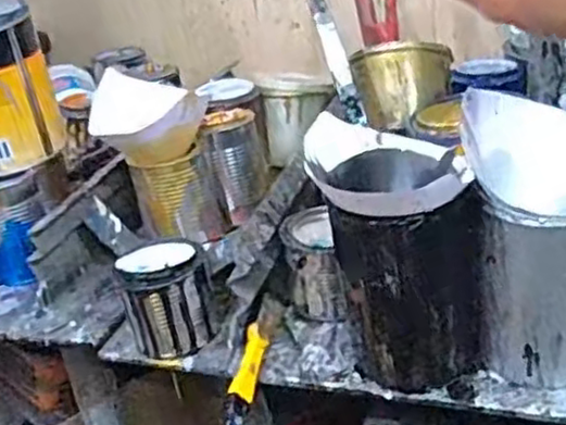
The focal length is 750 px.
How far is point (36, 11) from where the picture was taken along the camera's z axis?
1066mm

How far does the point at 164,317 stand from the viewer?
593mm

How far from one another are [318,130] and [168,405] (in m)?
0.493

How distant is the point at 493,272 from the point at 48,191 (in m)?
0.457

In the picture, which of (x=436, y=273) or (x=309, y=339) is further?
(x=309, y=339)

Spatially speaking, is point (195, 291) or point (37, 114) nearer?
point (195, 291)

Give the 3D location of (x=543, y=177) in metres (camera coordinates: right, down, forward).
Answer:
(0.178, -0.024, 0.505)

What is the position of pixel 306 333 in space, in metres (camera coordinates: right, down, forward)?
(0.020, 0.099, 0.611)

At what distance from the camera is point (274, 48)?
0.981 metres

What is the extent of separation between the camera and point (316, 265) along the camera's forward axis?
59.7 centimetres

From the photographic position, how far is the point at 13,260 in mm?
701

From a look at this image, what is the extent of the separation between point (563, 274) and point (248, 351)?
243mm

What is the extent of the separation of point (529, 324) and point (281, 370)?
190mm

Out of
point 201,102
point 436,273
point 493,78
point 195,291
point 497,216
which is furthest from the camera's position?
point 493,78

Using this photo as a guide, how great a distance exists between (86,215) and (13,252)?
0.274ft

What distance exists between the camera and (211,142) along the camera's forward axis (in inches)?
28.76

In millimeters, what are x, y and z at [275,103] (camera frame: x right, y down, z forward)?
(-8, -119, 818)

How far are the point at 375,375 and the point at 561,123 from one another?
0.226 meters

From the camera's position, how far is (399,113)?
2.519 feet

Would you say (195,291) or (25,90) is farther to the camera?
(25,90)

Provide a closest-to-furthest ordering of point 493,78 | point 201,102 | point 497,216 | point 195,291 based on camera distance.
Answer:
point 497,216 < point 195,291 < point 201,102 < point 493,78

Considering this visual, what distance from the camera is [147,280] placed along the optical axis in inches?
22.88

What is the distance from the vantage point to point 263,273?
1.994ft
